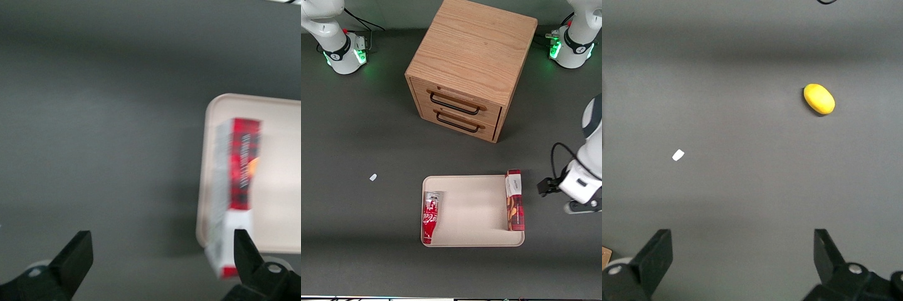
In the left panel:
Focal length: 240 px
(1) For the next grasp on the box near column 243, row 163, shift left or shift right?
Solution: right
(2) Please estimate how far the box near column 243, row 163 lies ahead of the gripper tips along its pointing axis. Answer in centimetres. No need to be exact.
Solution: 17 cm
